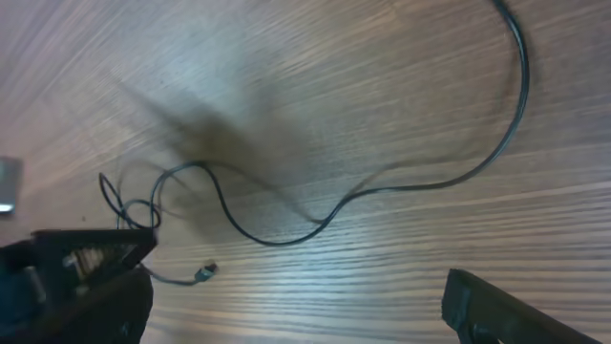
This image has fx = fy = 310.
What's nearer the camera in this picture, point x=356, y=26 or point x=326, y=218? Should be point x=356, y=26.
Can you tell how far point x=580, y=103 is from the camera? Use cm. Close to 16.2 centimeters.
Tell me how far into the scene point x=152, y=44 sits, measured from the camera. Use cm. About 27.1 centimeters from the camera.
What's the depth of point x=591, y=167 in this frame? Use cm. The camera is 17.0 centimeters from point x=591, y=167.
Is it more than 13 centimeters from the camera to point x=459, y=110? yes
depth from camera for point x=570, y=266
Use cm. It's 19.3 centimeters away.
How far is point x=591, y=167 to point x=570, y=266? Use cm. Approximately 6.6 centimeters.
